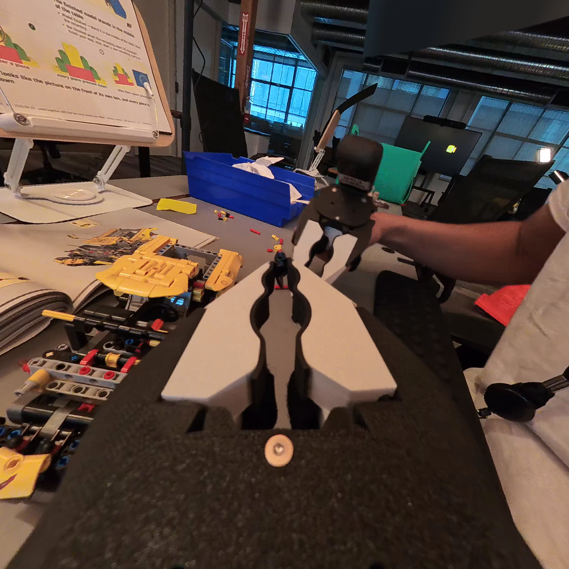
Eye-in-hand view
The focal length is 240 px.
Between the spot at pixel (70, 281) and the spot at pixel (15, 364), which is further from where the shot was taken?
spot at pixel (70, 281)
Work out how far the spot at pixel (312, 280) is from the spot at pixel (15, 364). (in cm)
24
Not the pixel distance, the real one: how far is the spot at pixel (30, 481) from the spot at pixel (70, 281), in cm?
19
I'm wondering how far the spot at pixel (527, 229) is from the spot at pixel (100, 385). (in cm)
51
Would you say the spot at pixel (100, 385) sits under 30 centimeters away from the camera? Reply YES or NO.
YES
does the spot at pixel (527, 229) sit further than 60 centimeters away from the lens
Reply YES or NO.
NO
If I'm looking through this camera, how far away is the spot at pixel (51, 243), in cm?
29
